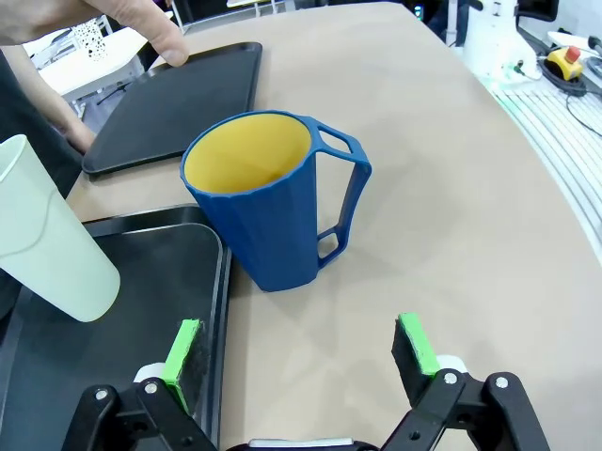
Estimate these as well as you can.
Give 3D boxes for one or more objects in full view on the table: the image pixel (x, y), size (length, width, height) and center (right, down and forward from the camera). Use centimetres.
- blue mug: [252, 174], [20.9, 9.9, 11.8], [1.5, -5.2, 26.1] cm

